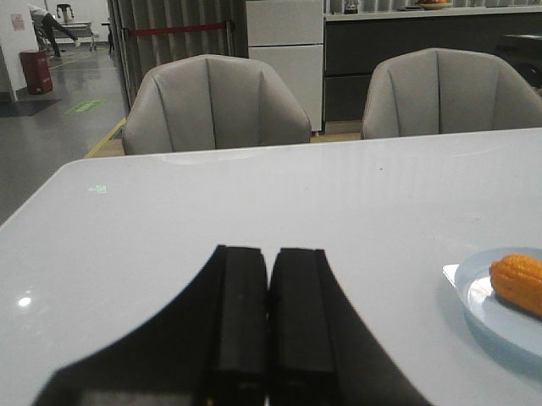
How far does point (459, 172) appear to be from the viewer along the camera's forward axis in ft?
2.446

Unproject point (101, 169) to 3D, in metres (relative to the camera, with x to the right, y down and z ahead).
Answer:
(-0.349, -0.030, 0.853)

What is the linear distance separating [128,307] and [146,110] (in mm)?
757

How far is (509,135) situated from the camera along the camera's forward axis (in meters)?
0.933

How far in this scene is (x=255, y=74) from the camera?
1185 millimetres

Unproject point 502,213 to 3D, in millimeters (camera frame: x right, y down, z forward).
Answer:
(330, 42, 599)

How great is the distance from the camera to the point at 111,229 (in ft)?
2.002

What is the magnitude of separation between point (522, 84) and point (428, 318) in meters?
0.904

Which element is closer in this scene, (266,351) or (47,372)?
(266,351)

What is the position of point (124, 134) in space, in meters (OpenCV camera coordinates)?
(-0.378, -0.126, 1.067)

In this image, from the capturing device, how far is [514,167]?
2.487ft

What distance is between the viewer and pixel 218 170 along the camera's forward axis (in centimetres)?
81.8

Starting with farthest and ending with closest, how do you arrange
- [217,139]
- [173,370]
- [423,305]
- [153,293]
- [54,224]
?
1. [217,139]
2. [54,224]
3. [153,293]
4. [423,305]
5. [173,370]

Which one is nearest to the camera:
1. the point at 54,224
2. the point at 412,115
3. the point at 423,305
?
the point at 423,305

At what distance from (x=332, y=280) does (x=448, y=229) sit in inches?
20.38

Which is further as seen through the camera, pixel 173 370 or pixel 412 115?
pixel 412 115

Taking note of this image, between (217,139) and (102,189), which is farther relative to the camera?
(217,139)

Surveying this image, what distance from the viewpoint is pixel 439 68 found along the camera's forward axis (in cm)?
114.4

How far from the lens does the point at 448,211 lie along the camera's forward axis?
0.615 m

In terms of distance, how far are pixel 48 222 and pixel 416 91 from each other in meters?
0.929

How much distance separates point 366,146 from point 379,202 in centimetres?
28.6

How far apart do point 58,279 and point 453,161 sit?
69.1 centimetres

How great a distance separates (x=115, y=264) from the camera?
524mm
